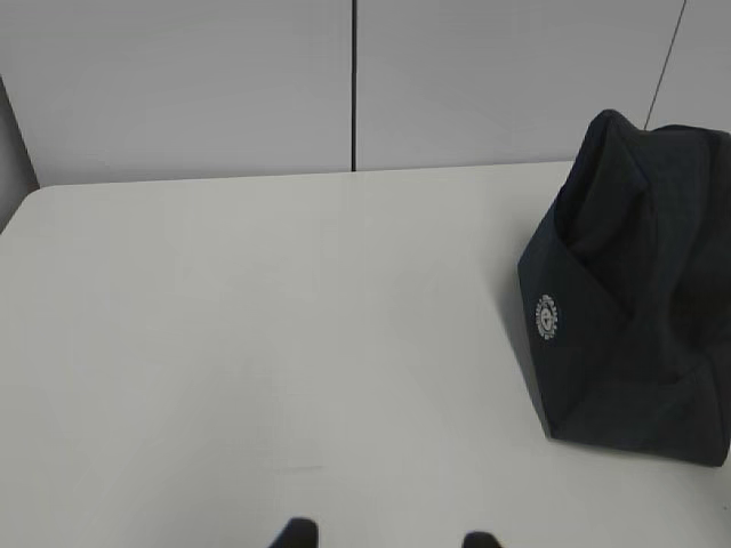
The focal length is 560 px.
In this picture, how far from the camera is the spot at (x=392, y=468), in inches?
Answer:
15.1
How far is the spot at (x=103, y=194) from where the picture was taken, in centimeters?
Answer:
64.5
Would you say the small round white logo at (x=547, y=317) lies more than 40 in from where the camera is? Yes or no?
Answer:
No
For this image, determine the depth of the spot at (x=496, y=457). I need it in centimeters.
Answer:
39.2
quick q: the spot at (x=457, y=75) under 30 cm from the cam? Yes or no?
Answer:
No
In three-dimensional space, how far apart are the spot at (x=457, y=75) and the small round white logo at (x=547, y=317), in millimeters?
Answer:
350
